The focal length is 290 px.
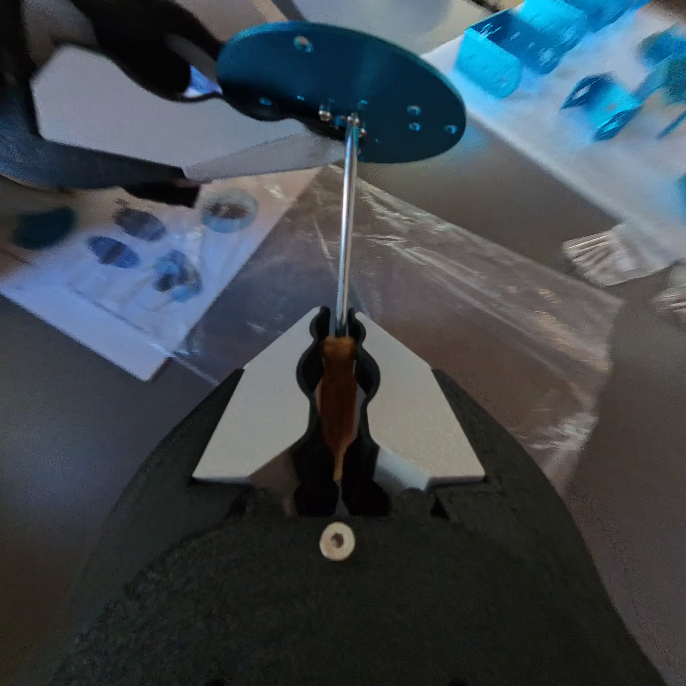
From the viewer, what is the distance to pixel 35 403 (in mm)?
154

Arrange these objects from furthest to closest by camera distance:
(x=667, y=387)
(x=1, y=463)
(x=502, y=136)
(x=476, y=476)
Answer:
(x=502, y=136), (x=667, y=387), (x=1, y=463), (x=476, y=476)

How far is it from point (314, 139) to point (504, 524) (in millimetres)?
123

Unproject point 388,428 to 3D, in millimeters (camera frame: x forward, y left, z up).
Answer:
(75, -12, -22)

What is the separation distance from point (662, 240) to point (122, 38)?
0.316 meters

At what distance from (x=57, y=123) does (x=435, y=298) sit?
0.179 m

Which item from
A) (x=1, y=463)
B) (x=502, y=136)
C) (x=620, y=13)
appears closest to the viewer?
(x=1, y=463)

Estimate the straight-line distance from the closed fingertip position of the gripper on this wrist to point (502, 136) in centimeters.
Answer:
22.1

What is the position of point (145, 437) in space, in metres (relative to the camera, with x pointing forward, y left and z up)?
(0.150, 0.103, -0.049)

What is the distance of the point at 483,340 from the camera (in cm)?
17.4

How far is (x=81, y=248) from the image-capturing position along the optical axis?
187 millimetres

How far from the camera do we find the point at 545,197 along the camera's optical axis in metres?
0.215

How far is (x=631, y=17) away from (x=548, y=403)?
44.5cm

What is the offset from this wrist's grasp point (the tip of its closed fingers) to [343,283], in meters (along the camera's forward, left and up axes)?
(-0.027, -0.001, 0.011)

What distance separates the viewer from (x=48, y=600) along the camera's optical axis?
126mm

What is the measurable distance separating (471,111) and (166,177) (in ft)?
0.865

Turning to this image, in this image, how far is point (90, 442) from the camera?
149mm

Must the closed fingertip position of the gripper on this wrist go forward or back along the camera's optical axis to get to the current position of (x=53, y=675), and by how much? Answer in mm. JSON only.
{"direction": "back", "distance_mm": 113}

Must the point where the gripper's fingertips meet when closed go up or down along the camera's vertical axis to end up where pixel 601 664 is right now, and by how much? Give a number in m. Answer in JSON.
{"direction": "down", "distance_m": 0.057}

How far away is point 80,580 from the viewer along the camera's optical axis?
0.124m

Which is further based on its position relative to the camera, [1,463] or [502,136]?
[502,136]

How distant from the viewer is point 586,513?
0.141 metres

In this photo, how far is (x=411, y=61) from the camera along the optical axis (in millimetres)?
73

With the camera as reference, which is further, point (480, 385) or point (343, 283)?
point (480, 385)

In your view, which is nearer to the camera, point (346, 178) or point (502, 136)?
point (346, 178)

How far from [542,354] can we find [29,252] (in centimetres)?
32.7

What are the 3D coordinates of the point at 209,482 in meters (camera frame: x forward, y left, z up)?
(0.063, 0.029, -0.031)
